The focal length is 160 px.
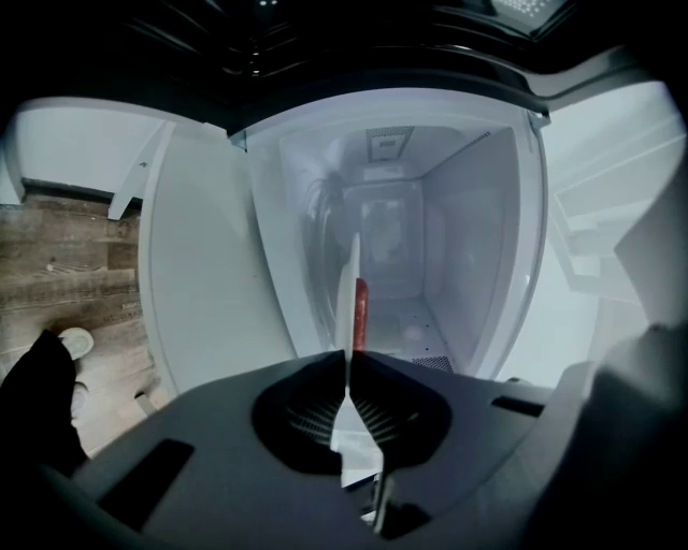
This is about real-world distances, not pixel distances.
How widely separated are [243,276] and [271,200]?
0.064 metres

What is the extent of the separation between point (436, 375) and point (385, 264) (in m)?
0.321

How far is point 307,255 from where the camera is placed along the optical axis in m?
0.134

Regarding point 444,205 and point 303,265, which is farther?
point 444,205

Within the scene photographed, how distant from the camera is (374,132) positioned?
145 millimetres

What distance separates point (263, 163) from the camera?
3.82 inches

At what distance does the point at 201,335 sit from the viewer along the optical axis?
0.080 meters

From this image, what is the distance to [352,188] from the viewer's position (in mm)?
315

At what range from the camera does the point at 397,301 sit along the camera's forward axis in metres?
0.372

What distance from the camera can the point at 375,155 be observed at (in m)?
0.216

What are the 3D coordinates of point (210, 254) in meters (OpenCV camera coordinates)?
(-0.089, -0.013, 0.089)

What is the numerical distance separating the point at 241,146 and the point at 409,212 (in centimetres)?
31.5

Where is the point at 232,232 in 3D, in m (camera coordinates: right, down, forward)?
(-0.085, -0.032, 0.107)

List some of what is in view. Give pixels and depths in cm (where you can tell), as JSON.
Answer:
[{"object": "shoe", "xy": [75, 343]}, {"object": "red food", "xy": [362, 313], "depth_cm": 11.7}]

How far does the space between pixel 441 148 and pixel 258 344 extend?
284 mm

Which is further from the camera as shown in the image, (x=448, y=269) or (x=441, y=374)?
(x=448, y=269)

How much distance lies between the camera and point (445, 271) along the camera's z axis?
25.6 centimetres
